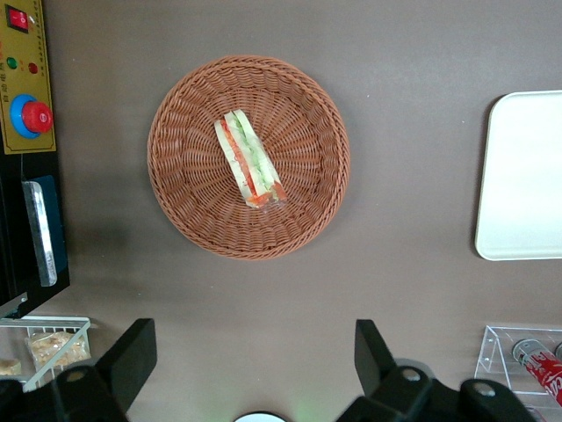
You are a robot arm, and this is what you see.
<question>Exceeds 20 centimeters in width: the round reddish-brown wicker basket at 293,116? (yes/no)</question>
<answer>Yes</answer>
